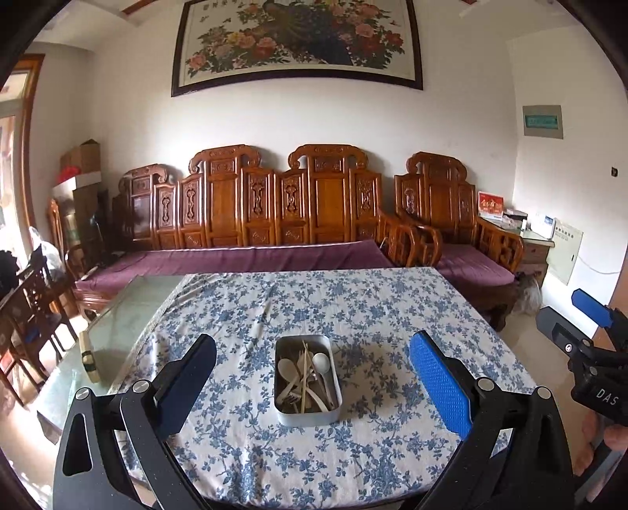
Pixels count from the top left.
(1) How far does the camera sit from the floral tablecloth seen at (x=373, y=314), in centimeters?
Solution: Approx. 69.0 cm.
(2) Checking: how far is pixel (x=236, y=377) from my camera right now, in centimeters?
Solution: Approx. 47.5 cm.
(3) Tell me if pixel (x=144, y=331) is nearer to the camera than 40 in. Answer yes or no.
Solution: Yes.
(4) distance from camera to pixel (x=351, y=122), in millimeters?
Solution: Approx. 1376 mm.
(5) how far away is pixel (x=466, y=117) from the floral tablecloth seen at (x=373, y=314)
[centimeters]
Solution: Approx. 174.3 cm.
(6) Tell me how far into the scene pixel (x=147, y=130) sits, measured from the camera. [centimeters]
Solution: Approx. 128.0 cm.
